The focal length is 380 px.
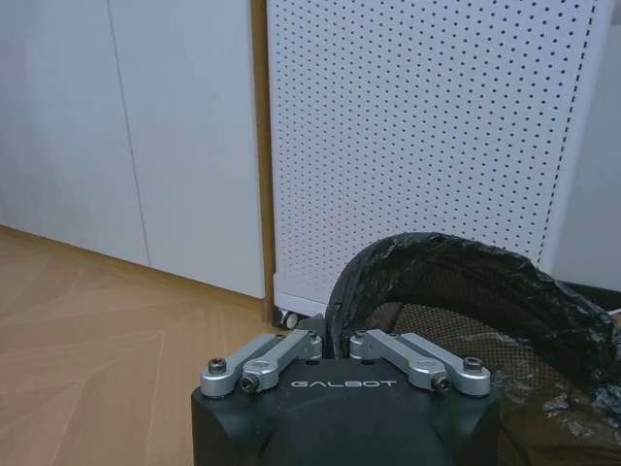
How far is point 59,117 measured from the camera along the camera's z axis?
1.09 meters

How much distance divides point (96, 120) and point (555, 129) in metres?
1.05

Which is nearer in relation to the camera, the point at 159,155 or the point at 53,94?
the point at 159,155

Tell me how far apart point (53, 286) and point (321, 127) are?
98.4cm

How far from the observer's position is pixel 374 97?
0.67 metres

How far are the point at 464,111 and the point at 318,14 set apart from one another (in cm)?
30.8

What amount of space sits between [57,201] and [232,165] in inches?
29.39

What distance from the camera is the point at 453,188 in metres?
0.65

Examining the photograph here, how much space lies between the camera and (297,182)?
803mm

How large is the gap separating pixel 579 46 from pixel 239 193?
65.9 centimetres

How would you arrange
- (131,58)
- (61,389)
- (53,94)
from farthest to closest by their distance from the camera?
1. (53,94)
2. (131,58)
3. (61,389)

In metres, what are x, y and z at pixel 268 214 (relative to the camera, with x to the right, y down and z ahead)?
(-0.098, -0.060, 0.873)

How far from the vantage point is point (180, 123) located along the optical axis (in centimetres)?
88.7

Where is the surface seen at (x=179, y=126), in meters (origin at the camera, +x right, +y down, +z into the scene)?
(-0.310, -0.266, 0.893)

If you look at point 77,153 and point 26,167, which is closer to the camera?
point 77,153

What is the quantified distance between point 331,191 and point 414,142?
7.54 inches

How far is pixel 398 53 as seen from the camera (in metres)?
0.63

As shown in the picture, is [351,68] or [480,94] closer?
[480,94]

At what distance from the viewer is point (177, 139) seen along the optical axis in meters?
0.91

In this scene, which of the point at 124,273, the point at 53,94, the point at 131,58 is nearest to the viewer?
the point at 131,58

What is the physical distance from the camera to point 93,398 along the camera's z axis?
735 millimetres

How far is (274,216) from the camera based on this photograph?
87.6 centimetres

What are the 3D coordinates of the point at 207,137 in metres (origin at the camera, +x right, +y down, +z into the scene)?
(-0.236, -0.233, 0.864)
